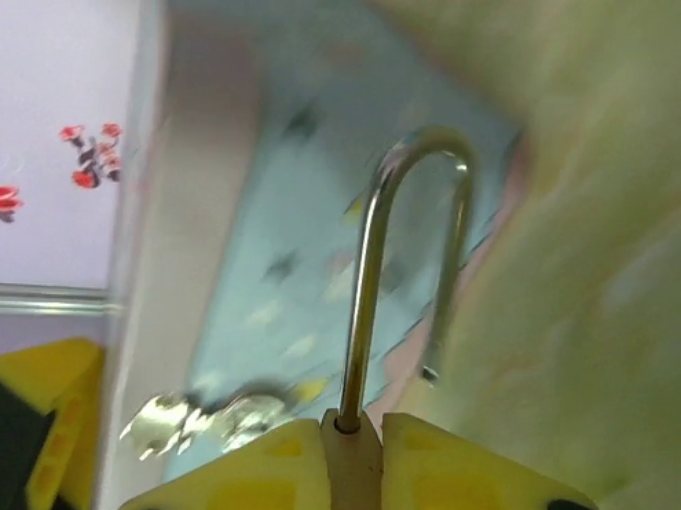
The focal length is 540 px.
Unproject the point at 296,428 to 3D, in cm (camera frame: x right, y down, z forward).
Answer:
(-0.7, 2.8, 8.6)

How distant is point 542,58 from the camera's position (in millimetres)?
111

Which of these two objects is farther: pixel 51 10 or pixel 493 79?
pixel 51 10

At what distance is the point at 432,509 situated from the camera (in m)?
0.07

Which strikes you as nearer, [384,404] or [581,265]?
[581,265]

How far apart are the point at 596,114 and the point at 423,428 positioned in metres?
0.07

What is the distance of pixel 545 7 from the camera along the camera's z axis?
0.11 metres

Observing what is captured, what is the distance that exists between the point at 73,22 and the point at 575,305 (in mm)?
563

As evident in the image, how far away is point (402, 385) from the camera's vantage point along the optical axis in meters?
0.15

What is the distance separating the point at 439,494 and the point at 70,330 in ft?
2.91

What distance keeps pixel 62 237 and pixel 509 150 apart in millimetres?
766

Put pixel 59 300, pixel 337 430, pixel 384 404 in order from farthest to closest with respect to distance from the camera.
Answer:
pixel 59 300
pixel 384 404
pixel 337 430

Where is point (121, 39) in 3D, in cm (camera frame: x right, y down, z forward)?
(-22.1, -21.9, 53.3)

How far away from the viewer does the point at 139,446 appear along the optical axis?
0.422ft

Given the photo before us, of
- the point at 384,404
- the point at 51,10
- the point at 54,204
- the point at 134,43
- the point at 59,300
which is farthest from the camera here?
the point at 59,300

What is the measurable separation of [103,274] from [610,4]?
857 mm

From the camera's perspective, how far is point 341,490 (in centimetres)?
7.9

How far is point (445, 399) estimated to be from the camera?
0.13m

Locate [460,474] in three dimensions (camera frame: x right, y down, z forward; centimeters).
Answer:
(1.6, 2.9, 7.1)

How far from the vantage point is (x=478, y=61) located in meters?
0.13

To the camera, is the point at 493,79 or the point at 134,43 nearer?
the point at 493,79

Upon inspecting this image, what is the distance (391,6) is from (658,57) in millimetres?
108

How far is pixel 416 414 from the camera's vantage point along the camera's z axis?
0.14 m
